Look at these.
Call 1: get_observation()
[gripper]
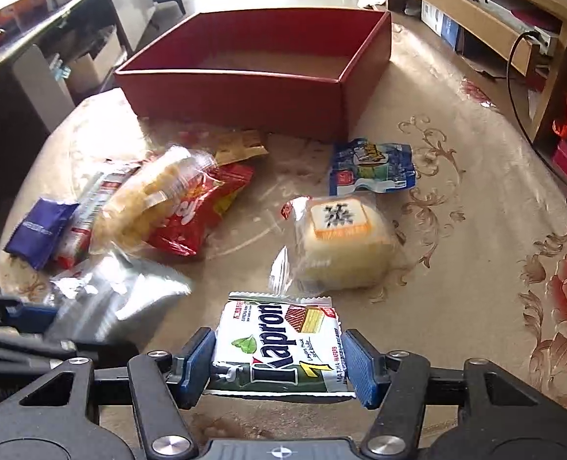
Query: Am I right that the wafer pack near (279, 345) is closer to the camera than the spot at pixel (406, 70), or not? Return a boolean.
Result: True
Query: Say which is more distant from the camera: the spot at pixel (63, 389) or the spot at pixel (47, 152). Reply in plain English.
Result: Comparing the spot at pixel (63, 389) with the spot at pixel (47, 152), the object at greater depth is the spot at pixel (47, 152).
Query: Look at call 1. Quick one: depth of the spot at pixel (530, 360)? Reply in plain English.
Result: Relative to the camera, the spot at pixel (530, 360) sits at a depth of 191 millimeters.
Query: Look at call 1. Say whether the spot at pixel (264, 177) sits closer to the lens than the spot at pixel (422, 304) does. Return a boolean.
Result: False
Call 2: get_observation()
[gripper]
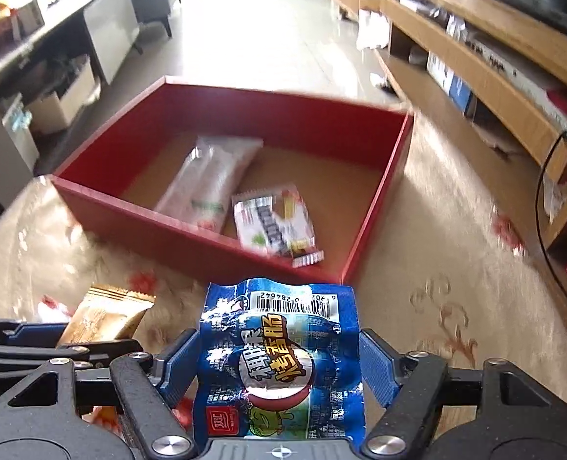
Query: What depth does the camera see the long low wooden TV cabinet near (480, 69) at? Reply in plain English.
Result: Seen from the camera, the long low wooden TV cabinet near (480, 69) lies at a depth of 469 millimeters.
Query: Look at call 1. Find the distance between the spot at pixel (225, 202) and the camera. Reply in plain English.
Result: The camera depth at the spot at pixel (225, 202) is 295 millimeters.
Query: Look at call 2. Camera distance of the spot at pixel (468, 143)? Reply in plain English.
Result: The picture puts the spot at pixel (468, 143) at a depth of 623 millimeters.
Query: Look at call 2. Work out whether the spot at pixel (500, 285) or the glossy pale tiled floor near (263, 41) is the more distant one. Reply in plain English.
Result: Out of the spot at pixel (500, 285) and the glossy pale tiled floor near (263, 41), the one further from the camera is the glossy pale tiled floor near (263, 41).
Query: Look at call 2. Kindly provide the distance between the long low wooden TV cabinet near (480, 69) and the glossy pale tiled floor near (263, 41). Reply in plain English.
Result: In the real scene, the long low wooden TV cabinet near (480, 69) and the glossy pale tiled floor near (263, 41) are separated by 1095 millimeters, point to point.
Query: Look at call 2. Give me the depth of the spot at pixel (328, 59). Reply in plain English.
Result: In camera coordinates, the spot at pixel (328, 59) has a depth of 1182 millimeters.
